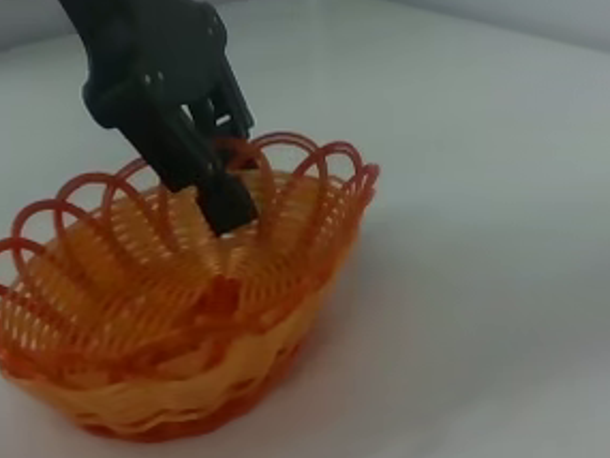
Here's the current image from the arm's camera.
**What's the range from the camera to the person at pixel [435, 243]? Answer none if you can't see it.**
none

